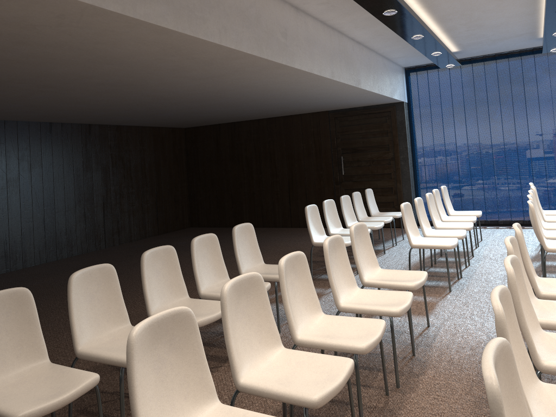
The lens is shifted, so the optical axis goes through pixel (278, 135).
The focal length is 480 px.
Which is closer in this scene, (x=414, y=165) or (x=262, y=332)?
(x=262, y=332)

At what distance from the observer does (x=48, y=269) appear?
7.69m

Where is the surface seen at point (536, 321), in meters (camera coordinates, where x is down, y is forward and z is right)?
(0.99, 2.52, 1.37)

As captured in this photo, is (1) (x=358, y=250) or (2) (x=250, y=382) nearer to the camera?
(2) (x=250, y=382)

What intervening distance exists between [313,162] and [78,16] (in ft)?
25.0

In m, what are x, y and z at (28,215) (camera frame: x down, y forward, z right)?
(1.36, 8.05, -4.22)

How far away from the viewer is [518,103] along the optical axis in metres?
8.53

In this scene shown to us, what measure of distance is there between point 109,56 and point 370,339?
300cm

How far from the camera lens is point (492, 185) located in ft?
28.6

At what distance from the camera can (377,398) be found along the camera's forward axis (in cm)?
288

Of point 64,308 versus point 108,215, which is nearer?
point 64,308

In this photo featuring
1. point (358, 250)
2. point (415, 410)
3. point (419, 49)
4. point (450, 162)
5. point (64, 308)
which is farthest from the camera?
point (450, 162)

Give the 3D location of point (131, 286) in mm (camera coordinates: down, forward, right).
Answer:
(1951, 6109, -1885)

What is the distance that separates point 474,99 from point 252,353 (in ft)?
25.4

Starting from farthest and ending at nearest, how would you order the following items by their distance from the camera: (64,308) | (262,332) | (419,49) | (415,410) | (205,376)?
(419,49) → (64,308) → (415,410) → (262,332) → (205,376)

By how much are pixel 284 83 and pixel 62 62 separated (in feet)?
9.09

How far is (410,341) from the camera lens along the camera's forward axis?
3.72 meters

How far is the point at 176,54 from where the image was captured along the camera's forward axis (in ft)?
13.6

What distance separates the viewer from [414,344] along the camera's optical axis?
140 inches

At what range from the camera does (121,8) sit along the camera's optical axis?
2.97m

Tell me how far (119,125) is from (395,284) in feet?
25.3

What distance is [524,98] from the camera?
8504 mm

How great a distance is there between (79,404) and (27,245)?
5.73 m
